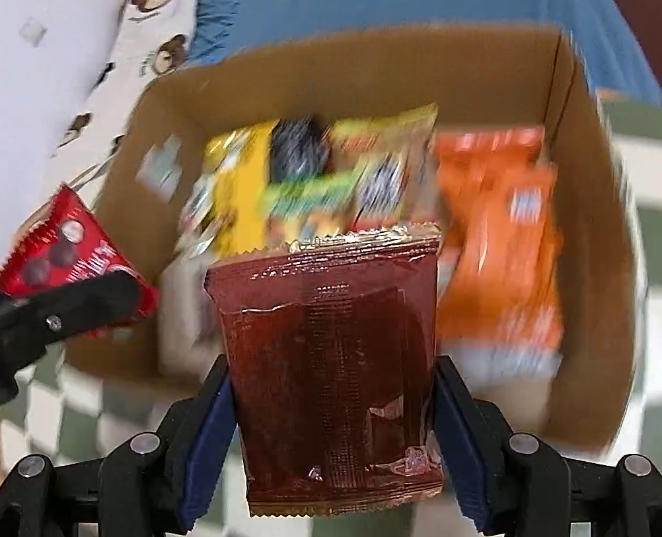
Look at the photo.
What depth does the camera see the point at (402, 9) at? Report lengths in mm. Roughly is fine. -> 835 millimetres
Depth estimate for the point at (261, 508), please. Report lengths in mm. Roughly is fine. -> 114 millimetres
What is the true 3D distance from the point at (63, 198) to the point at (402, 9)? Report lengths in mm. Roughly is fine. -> 959 millimetres
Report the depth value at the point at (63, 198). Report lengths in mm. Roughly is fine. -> 139 millimetres
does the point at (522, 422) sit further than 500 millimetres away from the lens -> No
